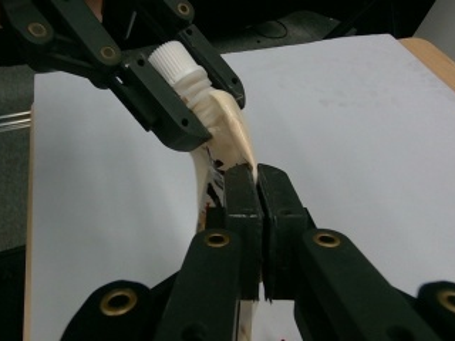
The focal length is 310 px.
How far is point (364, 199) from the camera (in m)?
0.29
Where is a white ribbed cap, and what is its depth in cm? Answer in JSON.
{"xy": [172, 61], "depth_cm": 12.3}
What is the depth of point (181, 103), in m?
0.12
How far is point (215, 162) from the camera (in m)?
0.12
